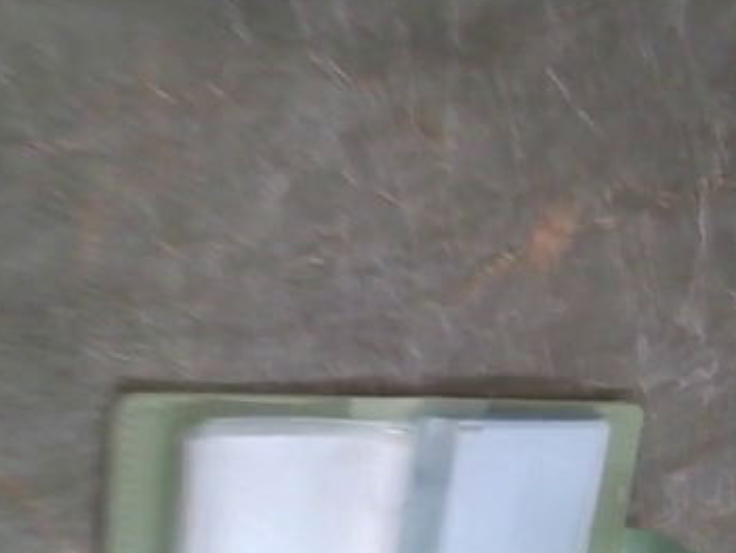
Input: Which one is farther, camera-wise: the spot at pixel (505, 402) or the table at (318, 131)?
Output: That's the spot at pixel (505, 402).
Input: What is the Euclidean distance between the table at (318, 131) and the spot at pixel (505, 402)? Report lengths in m.
Output: Somewhere around 0.092m.
Input: how far away is the spot at pixel (730, 9) from the spot at pixel (556, 432)
Report lengths in m.
Output: The distance is about 0.138m.
Input: What depth does the camera see the spot at pixel (556, 432) at? Report lengths in m.
Output: Its depth is about 0.226m.
Input: What's the 3D distance the spot at pixel (53, 280) to the spot at pixel (9, 535)? Report lengths in m.
Output: 0.056m or so.
Input: What's the depth to the spot at pixel (442, 326)? Report lengths in m.
Output: About 0.220m from the camera.
